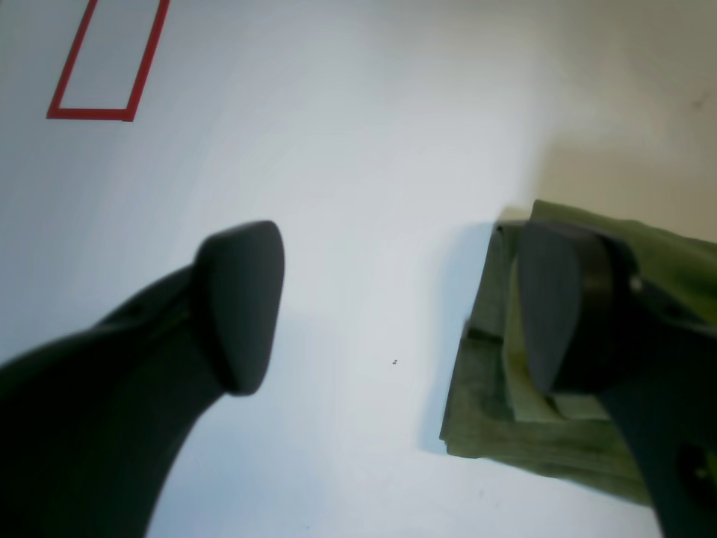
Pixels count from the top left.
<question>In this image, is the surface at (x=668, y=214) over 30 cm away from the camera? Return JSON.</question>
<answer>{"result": false}</answer>
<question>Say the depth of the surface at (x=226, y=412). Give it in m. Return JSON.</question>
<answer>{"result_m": 0.254}</answer>
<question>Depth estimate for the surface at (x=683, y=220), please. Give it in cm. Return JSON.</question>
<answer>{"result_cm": 20.2}</answer>
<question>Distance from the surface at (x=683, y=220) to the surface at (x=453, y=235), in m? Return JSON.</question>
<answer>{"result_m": 0.127}</answer>
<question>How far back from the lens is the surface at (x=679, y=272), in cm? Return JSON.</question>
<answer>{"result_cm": 17.9}</answer>
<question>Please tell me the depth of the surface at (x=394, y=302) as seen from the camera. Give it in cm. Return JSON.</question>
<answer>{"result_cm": 23.9}</answer>
